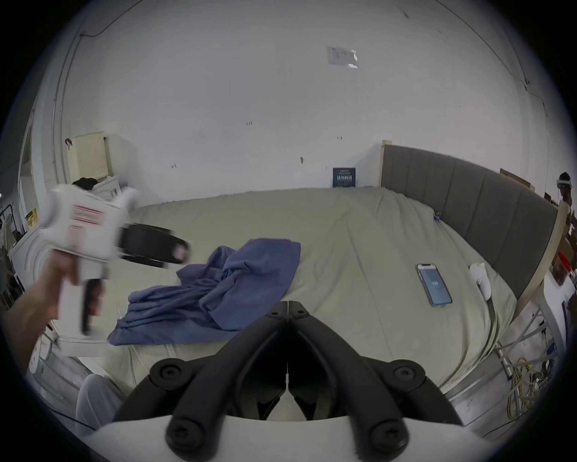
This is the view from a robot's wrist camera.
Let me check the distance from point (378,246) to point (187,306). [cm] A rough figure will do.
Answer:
Approximately 55 centimetres.
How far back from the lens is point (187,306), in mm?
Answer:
Approximately 317 millimetres.
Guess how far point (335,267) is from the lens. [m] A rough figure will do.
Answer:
Approximately 0.43 metres.
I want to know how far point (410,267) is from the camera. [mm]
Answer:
Approximately 398 millimetres.
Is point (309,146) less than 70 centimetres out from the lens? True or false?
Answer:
False.
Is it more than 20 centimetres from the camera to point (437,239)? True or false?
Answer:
True.
